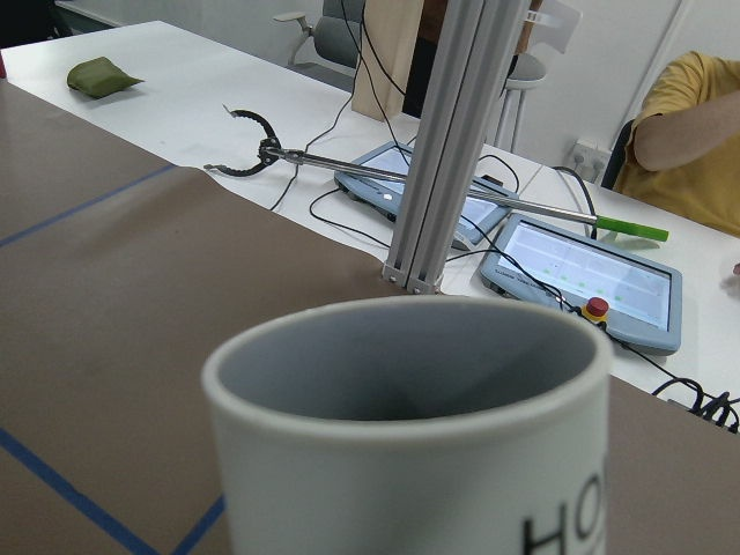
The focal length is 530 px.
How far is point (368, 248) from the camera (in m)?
0.874
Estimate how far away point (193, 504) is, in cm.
40.9
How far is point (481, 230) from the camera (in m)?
0.905
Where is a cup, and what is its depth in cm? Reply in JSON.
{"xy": [394, 424], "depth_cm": 8.4}
